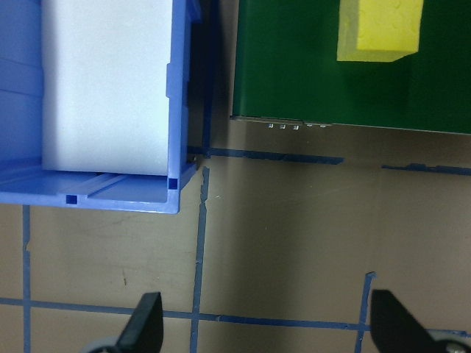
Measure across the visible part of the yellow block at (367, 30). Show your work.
Real size ≈ 7.9 cm
Endpoints: (338, 30), (419, 30)
Apparent size = 419 - 338 = 81 px
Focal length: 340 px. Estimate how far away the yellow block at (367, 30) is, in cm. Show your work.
Distance = focal length * real size / apparent size = 340 * 7.9 / 81 = 33.2 cm
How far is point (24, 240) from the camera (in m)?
0.475
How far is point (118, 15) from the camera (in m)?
0.401
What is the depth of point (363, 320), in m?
0.488
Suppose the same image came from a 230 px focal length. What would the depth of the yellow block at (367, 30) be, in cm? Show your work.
Distance = focal length * real size / apparent size = 230 * 7.9 / 81 = 22.4 cm
